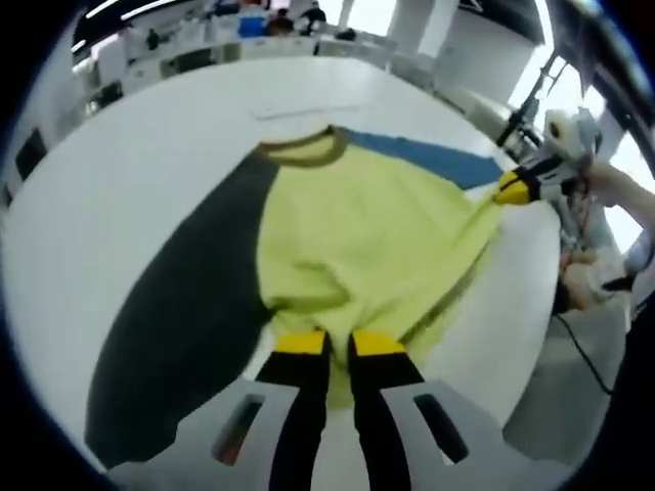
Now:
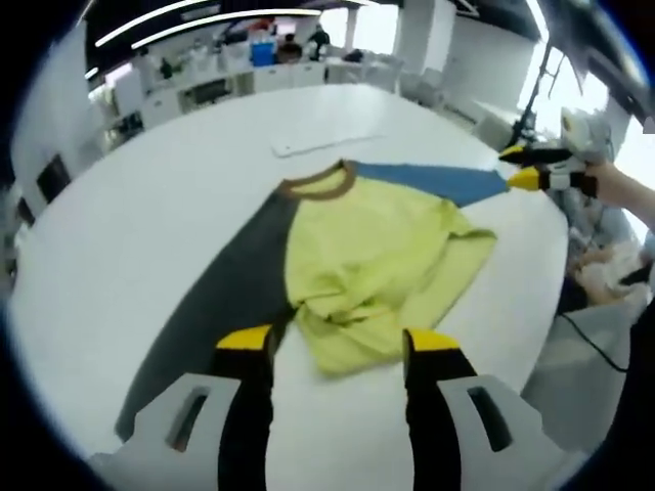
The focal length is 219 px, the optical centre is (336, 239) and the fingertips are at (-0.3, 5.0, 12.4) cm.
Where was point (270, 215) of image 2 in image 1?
[243, 181]
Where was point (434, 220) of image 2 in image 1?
[433, 201]
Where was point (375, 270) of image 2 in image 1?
[363, 257]
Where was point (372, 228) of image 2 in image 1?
[364, 205]
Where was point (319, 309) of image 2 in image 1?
[294, 302]
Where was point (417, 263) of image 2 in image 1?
[412, 250]
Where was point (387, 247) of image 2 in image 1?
[381, 228]
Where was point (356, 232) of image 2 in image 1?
[345, 209]
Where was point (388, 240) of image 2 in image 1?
[383, 221]
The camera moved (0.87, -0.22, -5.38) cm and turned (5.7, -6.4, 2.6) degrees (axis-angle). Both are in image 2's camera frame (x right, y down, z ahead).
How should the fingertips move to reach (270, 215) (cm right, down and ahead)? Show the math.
Match in image 1: (243, 181)
Lens distortion: small
Without the rotation = (243, 181) rotated by (-5.7, 6.4, -2.6) degrees = (270, 209)
Shift in y = 209 - 215 = -6 px, too small to triangulate
Depth by eye ~ 29.7 cm
Right of the camera ~ -9.3 cm
Down from the camera ~ -3.4 cm
Offset = (right, down, depth) - fingertips = (-9.3, -3.4, 29.7) - (-0.3, 5.0, 12.4) = (-9.0, -8.4, 17.3) cm
Between the fingers? no
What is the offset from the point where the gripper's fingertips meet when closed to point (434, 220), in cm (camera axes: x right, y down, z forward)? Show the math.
Match in image 1: (433, 201)
Lens distortion: small
Without the rotation = (433, 201) rotated by (-5.7, 6.4, -2.6) degrees = (461, 217)
Shift in x = 461 - 434 = 27 px
Pixels from centre = 461 - 336 = 125 px
Depth = (focal length * move right - pixels from centre * move ahead) / shift = (219 * 0.87 - 125 * (-5.38)) / 27 = (190.53 - (-672.5)) / 27 = 863.03 / 27 = 32.0 cm
Right of the camera ~ 15.5 cm
Down from the camera ~ -3.1 cm
Offset = (right, down, depth) - fingertips = (15.5, -3.1, 32.0) - (-0.3, 5.0, 12.4) = (15.8, -8.1, 19.6) cm
Between the fingers? no
